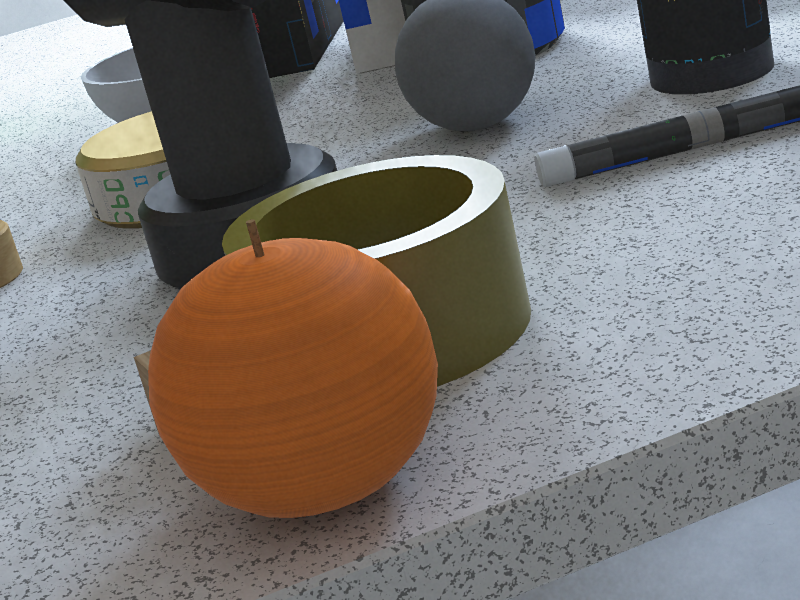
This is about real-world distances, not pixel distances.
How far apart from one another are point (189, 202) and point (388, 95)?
0.788 ft

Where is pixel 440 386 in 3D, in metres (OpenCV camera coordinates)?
(0.013, 0.028, 0.477)

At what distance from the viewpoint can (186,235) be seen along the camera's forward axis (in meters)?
0.585

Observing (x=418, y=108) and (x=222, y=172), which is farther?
(x=418, y=108)

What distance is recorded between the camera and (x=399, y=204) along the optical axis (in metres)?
0.541

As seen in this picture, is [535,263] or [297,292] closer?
[297,292]

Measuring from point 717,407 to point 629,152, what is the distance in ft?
0.695

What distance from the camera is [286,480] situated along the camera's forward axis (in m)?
0.388

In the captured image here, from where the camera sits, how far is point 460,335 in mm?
476

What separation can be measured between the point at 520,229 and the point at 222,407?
9.07 inches

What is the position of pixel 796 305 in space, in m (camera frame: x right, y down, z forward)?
(0.125, 0.002, 0.474)

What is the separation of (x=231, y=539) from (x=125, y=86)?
435 millimetres

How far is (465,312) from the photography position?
1.557 feet

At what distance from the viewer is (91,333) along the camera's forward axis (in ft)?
1.926

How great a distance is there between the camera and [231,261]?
40.8 cm

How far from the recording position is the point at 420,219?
541 mm

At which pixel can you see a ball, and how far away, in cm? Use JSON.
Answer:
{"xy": [464, 62], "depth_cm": 67.7}

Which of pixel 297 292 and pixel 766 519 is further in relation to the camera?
pixel 766 519
